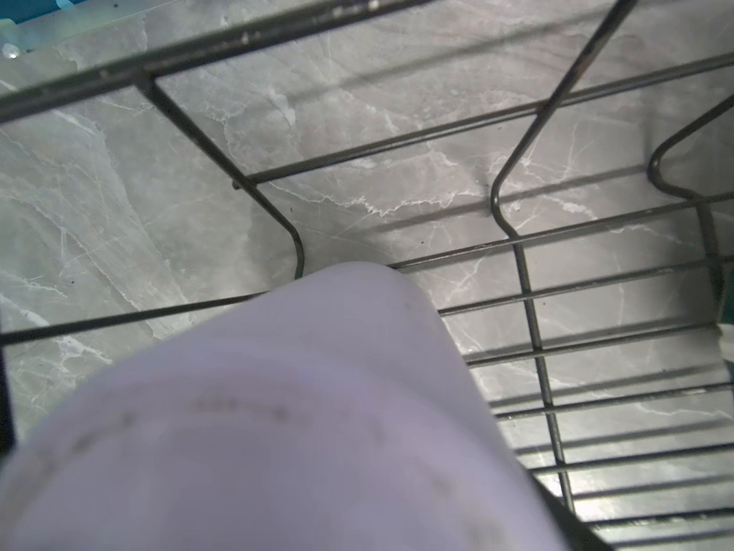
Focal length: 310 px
Input: Is distance camera to the spot at pixel (636,464) smaller than 40 cm? Write 1 for yes and 0 for no.
Output: 1
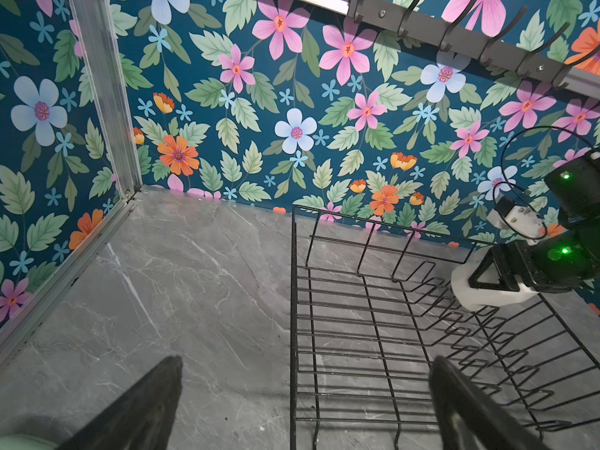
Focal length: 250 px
Input: Is distance camera to the white faceted mug located at (483,298) smaller than 80 cm? Write 1 for yes and 0 for no.
Output: 1
